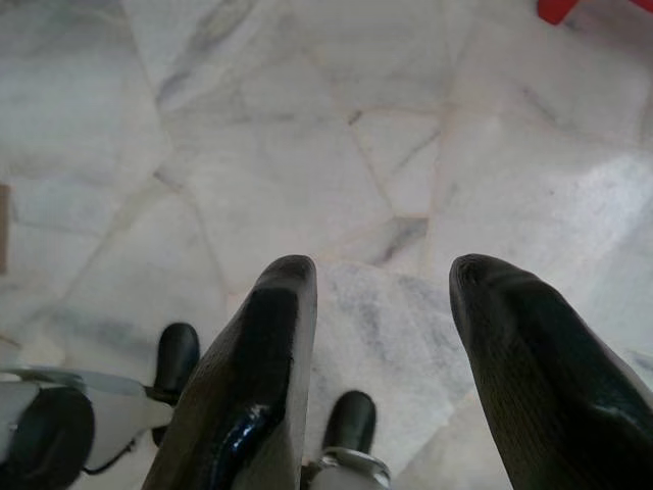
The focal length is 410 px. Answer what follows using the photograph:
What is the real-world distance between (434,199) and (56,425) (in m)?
0.596

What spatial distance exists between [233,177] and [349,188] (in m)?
0.215

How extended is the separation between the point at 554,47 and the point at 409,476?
2.750ft

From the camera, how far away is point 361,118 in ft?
2.512

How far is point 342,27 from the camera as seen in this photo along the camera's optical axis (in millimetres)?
835

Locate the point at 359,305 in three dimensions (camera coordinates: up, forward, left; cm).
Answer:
(-11.0, 67.7, -6.8)

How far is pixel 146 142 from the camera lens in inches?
32.28

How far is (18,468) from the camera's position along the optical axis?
28.6 cm

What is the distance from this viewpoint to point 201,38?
0.858 m

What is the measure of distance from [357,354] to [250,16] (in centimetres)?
69.9

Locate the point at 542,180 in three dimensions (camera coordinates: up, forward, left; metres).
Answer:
(0.099, 0.705, -0.385)

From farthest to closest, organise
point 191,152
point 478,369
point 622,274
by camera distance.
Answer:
point 191,152 > point 622,274 > point 478,369

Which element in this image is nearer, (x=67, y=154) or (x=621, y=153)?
(x=621, y=153)

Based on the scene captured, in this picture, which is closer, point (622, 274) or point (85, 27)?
point (622, 274)

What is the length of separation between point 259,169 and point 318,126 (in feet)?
0.450

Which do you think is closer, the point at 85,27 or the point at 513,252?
the point at 513,252

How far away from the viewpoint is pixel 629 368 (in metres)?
0.060

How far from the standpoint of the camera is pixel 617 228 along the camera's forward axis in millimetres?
679

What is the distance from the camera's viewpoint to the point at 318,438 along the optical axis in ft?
2.101

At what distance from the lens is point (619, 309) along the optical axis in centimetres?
64.8

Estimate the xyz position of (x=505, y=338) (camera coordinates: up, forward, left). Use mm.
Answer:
(-17, 70, -32)

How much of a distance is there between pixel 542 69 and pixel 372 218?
1.509ft

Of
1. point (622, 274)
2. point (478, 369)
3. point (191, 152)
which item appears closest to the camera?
point (478, 369)
